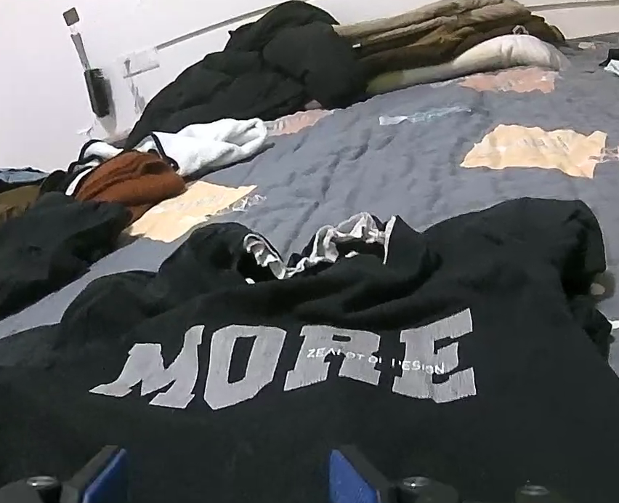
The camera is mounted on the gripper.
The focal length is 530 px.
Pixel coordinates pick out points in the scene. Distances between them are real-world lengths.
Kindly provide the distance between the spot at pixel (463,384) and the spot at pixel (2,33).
226.9 centimeters
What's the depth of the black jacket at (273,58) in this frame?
133.2 centimeters
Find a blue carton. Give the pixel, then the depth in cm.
No blue carton visible
